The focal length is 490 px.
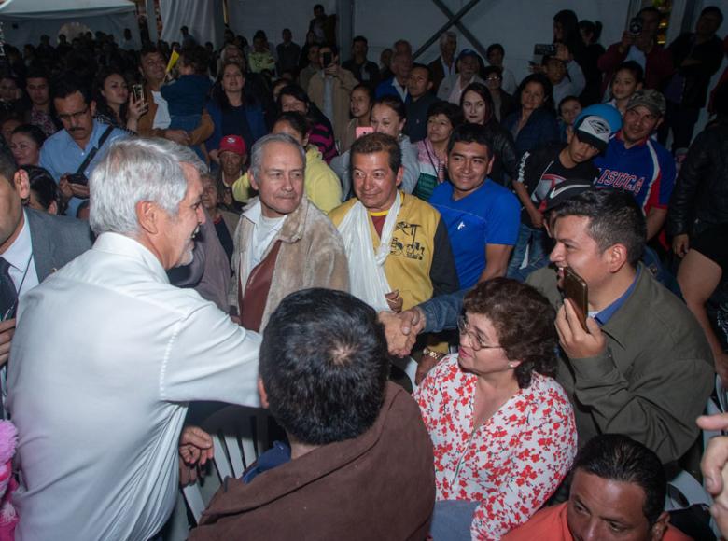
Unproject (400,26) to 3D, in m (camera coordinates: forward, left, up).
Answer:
(11.34, -0.86, 5.70)

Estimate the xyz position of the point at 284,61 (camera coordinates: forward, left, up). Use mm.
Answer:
(11953, 1964, 5158)

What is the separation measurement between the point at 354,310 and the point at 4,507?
1.46 metres

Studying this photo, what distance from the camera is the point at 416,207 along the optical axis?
2.94 m

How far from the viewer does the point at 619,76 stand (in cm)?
518

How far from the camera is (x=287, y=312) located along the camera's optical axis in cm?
126

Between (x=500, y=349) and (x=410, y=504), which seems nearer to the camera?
(x=410, y=504)

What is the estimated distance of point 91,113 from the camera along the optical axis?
3.80m

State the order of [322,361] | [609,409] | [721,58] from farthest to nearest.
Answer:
1. [721,58]
2. [609,409]
3. [322,361]

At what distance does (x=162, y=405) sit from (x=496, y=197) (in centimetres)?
235

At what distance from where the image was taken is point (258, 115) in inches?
219

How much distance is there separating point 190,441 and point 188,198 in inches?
39.9

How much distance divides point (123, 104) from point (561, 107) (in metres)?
5.00

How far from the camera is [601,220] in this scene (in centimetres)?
204

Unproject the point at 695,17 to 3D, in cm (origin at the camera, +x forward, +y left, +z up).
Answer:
(723, -494, 377)

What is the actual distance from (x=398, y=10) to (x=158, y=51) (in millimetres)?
6676

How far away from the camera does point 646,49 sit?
23.9 ft

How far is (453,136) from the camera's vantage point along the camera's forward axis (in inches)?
130

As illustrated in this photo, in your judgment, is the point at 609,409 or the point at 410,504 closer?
the point at 410,504

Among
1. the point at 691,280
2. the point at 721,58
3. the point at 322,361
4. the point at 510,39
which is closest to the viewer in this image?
the point at 322,361

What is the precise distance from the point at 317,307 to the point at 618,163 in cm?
370

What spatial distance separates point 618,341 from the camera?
201cm

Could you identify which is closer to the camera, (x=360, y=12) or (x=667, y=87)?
(x=667, y=87)
